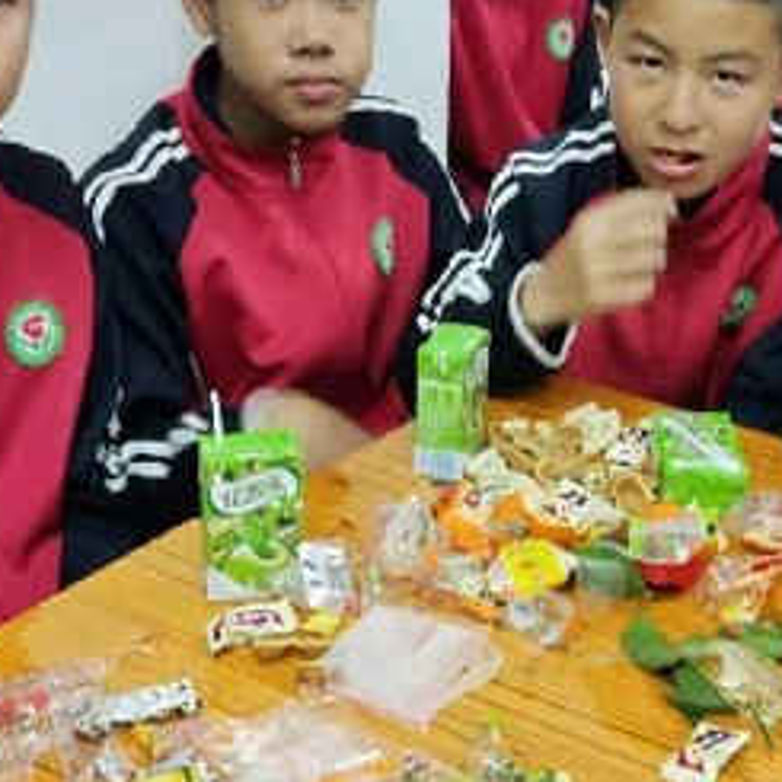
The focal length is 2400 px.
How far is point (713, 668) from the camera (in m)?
1.365
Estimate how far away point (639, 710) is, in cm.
134.2
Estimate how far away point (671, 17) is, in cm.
189.7
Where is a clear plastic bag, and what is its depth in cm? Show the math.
Pixel: (410, 662)
Opposite edges: (323, 665), (499, 659)
Size in pixels = √((499 − 323)² + (665 − 659)²) = 176 px
Real size ≈ 10.0 cm
Distance = focal length × real size / size in pixels = 2400 × 10.0 / 176 = 136.4 cm
